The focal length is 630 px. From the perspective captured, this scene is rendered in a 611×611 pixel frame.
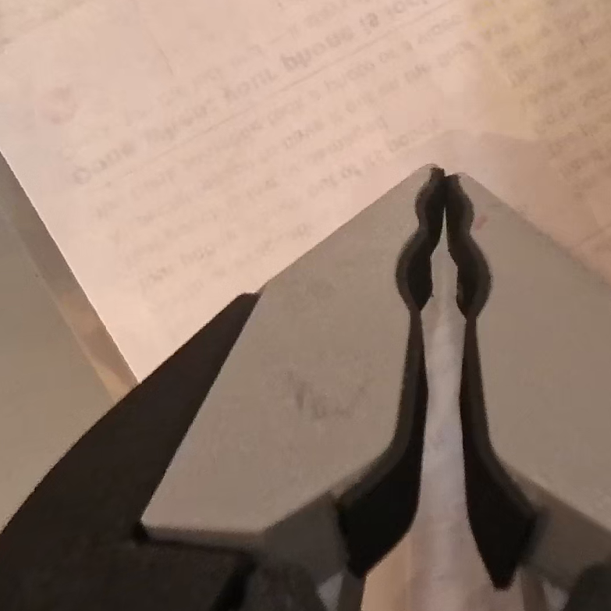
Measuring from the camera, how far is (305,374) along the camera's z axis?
0.086 m

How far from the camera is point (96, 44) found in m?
0.155

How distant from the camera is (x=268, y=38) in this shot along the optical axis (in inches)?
5.90

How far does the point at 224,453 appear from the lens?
78 millimetres

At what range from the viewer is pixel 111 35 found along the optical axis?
0.155 metres

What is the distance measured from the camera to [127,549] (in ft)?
0.234
